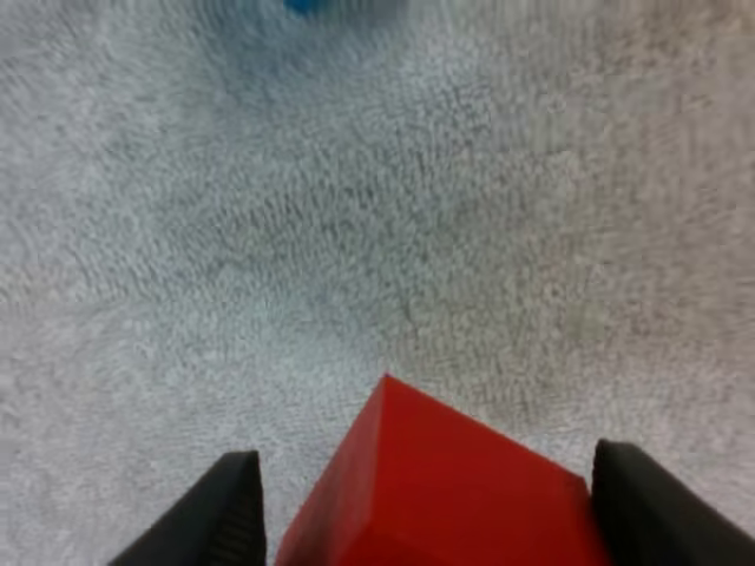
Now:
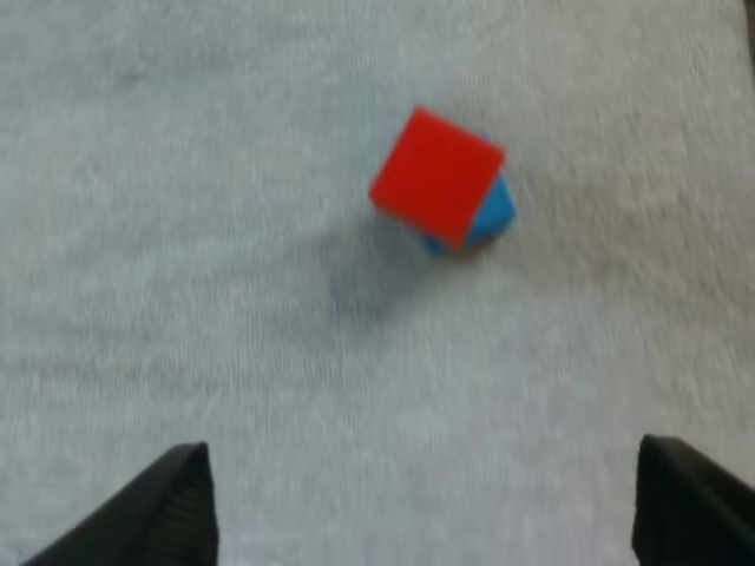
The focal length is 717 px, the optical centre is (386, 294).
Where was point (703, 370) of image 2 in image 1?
out of view
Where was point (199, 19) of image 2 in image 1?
out of view
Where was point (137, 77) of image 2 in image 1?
out of view
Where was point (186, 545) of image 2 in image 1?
on the gripper
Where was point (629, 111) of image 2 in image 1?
out of view
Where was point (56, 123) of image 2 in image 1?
out of view
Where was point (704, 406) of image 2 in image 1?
out of view
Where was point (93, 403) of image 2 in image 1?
out of view
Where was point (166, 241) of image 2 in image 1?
out of view
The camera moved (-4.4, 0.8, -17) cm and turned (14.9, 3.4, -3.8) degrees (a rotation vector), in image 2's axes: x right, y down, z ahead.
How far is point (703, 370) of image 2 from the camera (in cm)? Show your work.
Same point in image 1: out of view, so can't triangulate
Depth ≈ 34.0 cm
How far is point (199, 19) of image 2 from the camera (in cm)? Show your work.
Same point in image 1: out of view, so can't triangulate
Depth ≈ 34.1 cm
